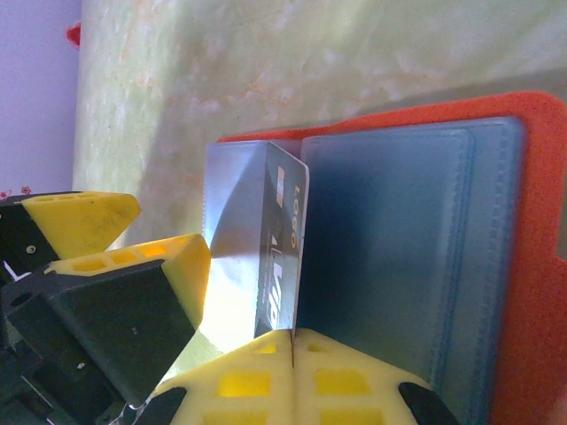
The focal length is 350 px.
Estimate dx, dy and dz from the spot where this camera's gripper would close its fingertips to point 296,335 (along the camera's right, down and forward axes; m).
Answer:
(0.001, -0.006, -0.007)

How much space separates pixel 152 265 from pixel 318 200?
6.5 cm

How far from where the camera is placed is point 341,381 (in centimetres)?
7.1

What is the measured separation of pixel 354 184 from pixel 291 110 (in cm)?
5.1

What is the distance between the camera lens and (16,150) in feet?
1.696

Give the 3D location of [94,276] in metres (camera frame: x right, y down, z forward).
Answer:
(-0.064, 0.021, 0.114)

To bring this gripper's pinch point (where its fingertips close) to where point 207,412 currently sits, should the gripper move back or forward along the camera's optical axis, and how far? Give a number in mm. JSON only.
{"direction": "back", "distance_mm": 34}

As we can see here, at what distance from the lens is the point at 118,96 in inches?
12.55

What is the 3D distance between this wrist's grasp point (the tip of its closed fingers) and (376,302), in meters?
0.027

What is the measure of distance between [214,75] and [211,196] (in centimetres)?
6.4

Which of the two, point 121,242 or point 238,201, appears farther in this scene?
point 121,242

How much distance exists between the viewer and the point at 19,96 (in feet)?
1.661

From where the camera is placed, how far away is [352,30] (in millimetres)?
114

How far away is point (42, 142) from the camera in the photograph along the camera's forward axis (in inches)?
21.01

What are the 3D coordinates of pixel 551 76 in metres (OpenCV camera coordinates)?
(0.057, -0.029, 0.073)

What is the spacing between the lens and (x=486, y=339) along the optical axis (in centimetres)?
7.5

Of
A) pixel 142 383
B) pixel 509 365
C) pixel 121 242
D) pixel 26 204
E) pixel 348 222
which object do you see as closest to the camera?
pixel 509 365

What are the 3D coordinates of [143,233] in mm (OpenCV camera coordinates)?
(-108, 15, 262)

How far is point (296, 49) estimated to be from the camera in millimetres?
134

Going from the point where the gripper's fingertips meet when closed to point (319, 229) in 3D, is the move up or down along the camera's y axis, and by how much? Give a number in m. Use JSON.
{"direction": "up", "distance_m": 0.031}

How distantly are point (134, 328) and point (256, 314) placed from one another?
4.8 centimetres

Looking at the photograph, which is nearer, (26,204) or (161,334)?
(161,334)

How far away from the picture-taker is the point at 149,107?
0.257 metres

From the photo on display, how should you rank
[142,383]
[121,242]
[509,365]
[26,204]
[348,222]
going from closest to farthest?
[509,365]
[348,222]
[142,383]
[26,204]
[121,242]

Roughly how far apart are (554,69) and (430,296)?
5.7 centimetres

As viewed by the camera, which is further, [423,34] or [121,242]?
[121,242]
